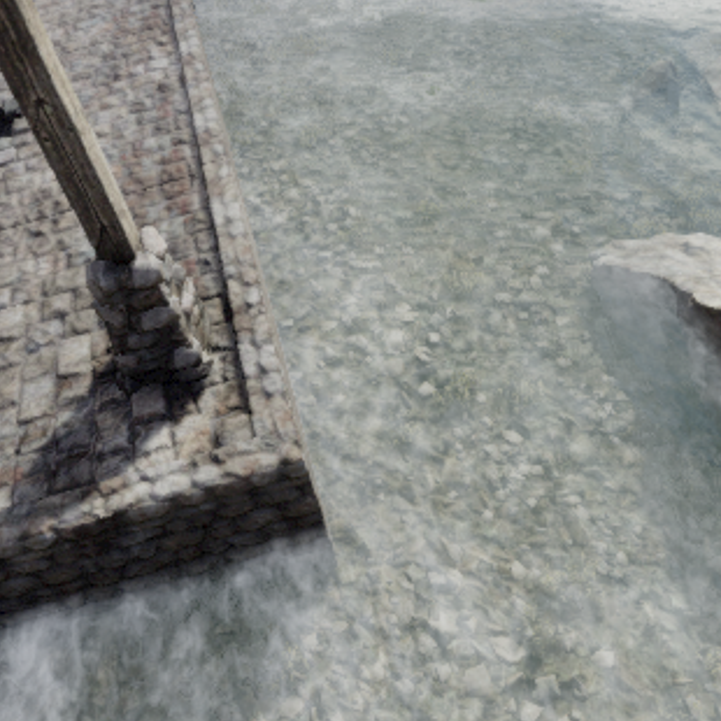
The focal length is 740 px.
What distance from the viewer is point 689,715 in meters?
6.30

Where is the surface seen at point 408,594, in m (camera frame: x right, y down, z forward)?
(0.36, 1.95, 6.83)

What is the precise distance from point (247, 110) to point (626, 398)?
7329mm

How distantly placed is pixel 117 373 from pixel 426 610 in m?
3.31

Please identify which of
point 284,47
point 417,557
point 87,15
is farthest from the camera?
point 284,47

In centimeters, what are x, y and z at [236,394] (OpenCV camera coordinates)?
(-105, 25, 616)

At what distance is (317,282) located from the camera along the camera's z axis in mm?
9129

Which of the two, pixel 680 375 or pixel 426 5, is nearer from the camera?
pixel 680 375

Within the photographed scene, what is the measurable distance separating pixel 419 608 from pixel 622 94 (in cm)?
835

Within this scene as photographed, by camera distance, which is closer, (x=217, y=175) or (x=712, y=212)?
(x=217, y=175)

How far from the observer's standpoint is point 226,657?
21.3 ft

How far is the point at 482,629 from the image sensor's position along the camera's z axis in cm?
667

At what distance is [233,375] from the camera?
628 cm

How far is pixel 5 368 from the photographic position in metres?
6.63

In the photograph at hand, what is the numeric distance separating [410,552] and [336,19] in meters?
10.5

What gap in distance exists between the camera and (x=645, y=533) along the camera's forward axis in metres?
7.15

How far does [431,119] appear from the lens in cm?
1127

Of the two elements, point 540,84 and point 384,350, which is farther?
point 540,84

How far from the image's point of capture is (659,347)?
8338 millimetres

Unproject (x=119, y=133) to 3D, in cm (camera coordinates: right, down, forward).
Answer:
(-305, -287, 881)

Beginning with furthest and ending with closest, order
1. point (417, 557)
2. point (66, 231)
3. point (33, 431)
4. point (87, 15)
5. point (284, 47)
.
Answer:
1. point (284, 47)
2. point (87, 15)
3. point (66, 231)
4. point (417, 557)
5. point (33, 431)

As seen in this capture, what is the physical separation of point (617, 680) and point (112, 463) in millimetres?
4272

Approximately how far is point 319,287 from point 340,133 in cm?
335
